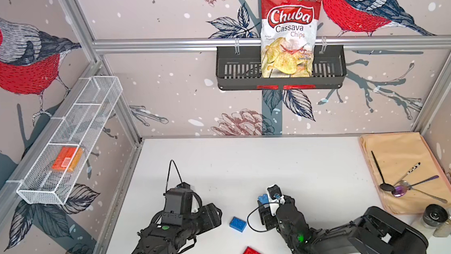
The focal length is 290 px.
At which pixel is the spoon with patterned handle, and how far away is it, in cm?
(413, 169), 110.5 cm
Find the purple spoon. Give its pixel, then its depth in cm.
(399, 191), 104.8 cm
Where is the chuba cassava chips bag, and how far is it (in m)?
(290, 19), 0.860 m
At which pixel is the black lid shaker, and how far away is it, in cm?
(436, 210), 86.4 cm
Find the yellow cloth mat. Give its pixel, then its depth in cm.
(411, 176), 109.3 cm
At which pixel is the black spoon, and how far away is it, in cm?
(387, 186), 106.0 cm
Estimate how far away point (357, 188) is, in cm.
108.2
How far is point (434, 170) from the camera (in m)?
1.103
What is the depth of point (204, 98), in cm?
115.3
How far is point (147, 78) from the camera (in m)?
1.077
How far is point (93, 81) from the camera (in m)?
0.915
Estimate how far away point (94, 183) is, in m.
0.990
